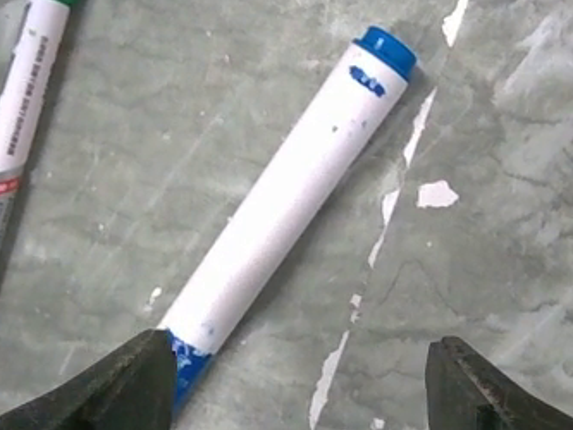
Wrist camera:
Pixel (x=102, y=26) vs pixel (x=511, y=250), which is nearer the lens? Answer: I'd say pixel (x=511, y=250).
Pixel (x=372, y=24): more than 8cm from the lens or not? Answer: yes
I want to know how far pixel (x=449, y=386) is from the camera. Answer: I'd estimate 11.4cm.
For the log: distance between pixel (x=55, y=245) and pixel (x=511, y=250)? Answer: That's roughly 11.5cm.
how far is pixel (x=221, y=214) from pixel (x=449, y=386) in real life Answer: Approximately 8.4cm.
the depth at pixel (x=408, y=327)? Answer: I'd say 16.7cm.
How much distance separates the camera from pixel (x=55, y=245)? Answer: I'd say 19.7cm.
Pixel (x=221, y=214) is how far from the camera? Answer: Estimated at 18.3cm.
